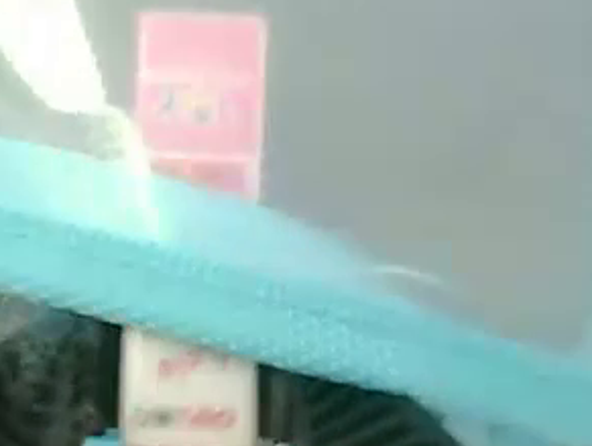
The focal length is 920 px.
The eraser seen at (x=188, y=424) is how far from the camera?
Approximately 11.8cm.
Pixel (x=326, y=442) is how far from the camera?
Approximately 10.5cm.
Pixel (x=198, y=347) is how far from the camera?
Approximately 11.8cm.
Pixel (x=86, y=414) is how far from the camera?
Approximately 11.1cm.
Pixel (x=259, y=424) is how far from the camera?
Approximately 11.8cm.
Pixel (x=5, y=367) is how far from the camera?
Approximately 10.9cm.
